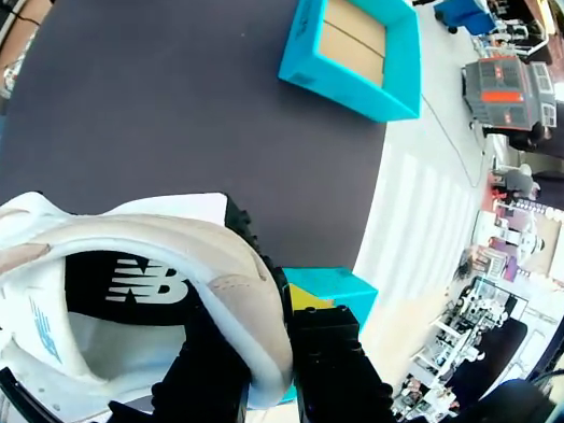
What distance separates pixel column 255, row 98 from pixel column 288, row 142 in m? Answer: 0.11
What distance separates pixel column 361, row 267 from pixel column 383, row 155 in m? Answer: 0.92
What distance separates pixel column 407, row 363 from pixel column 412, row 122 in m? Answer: 4.28
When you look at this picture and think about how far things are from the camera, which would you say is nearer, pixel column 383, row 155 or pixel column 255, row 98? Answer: pixel column 255, row 98
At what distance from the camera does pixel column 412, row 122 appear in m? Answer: 1.68
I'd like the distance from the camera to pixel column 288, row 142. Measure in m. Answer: 0.45
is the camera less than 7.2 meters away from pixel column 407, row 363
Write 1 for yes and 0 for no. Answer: 1
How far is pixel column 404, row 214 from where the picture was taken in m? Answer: 1.87
